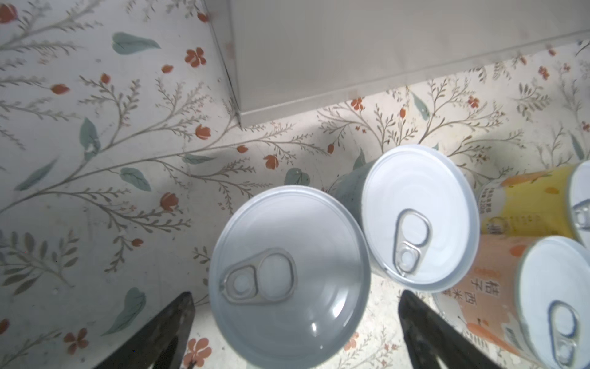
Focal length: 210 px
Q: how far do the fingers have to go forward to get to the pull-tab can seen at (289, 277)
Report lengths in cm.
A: 0.6 cm
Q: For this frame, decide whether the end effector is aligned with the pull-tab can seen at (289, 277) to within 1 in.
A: yes
